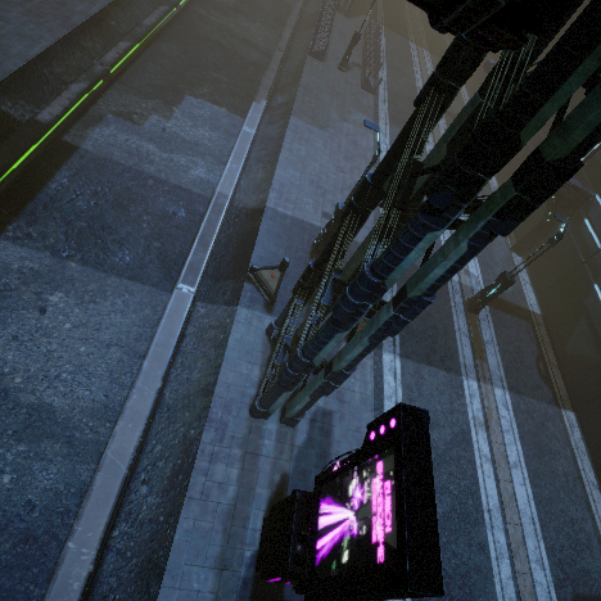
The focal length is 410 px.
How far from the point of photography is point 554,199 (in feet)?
63.0

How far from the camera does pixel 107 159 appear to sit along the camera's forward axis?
1623cm

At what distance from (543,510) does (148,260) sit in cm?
1577

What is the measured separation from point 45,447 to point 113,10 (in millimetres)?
20989

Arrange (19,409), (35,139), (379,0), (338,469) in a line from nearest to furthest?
(338,469), (19,409), (35,139), (379,0)

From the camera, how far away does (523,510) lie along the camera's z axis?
43.7 feet

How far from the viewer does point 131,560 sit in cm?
988

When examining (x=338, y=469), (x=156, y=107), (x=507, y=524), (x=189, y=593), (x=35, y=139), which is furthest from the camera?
(x=156, y=107)

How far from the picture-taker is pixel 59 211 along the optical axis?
14260mm

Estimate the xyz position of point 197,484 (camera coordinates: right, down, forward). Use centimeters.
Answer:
(-240, 434, 1037)

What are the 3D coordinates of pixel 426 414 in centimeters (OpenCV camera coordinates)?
(197, 173, 631)

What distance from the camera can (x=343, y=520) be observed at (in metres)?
7.06

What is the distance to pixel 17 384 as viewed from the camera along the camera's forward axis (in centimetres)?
1116

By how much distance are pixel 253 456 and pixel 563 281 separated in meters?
17.1

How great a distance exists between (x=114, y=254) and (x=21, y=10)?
486 inches

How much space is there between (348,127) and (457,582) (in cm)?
2097

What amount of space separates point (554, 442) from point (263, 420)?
11566mm

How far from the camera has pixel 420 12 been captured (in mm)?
44561

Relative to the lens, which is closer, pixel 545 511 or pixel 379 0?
pixel 545 511

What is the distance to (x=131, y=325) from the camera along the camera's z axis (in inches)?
514

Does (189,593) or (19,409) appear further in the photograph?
(19,409)

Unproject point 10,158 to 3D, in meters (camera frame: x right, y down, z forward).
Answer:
(-9.24, -4.62, 13.78)
